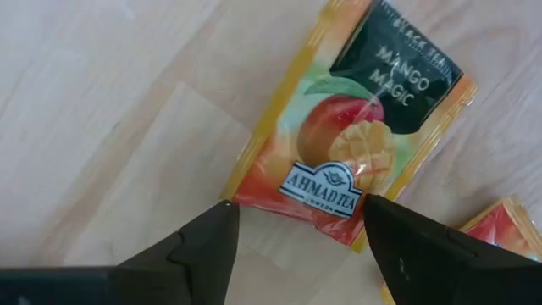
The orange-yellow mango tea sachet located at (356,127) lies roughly 4.2 centimetres from the fingertips.
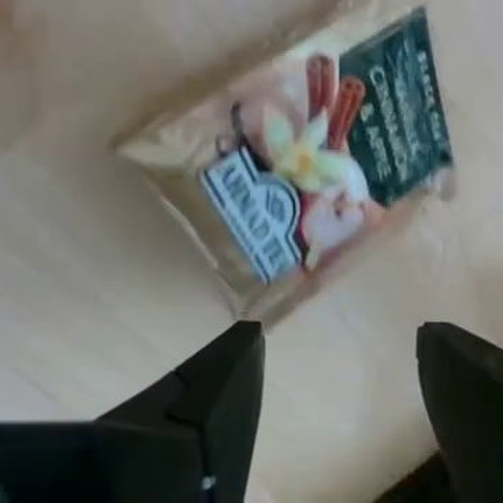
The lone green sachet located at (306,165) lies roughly 4.4 centimetres from the fingertips.
